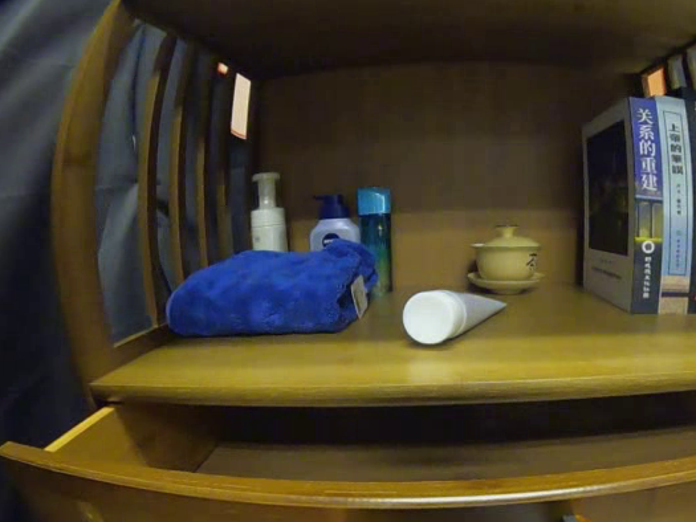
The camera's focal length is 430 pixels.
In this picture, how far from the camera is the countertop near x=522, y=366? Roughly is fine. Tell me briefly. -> Approximately 24 cm.
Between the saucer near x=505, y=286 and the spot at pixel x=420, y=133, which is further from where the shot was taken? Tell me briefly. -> the spot at pixel x=420, y=133
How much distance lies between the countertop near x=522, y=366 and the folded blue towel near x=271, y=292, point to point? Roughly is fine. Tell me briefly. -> About 23 cm.
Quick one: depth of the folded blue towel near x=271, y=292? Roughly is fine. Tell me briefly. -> Maybe 38 cm.
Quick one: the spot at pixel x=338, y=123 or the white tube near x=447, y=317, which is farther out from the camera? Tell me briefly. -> Probably the spot at pixel x=338, y=123.
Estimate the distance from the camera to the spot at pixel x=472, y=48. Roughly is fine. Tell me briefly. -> The spot at pixel x=472, y=48 sits about 53 cm away.
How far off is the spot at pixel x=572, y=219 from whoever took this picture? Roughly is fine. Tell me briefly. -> Roughly 57 cm.
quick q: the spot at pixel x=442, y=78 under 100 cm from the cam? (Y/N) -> Y
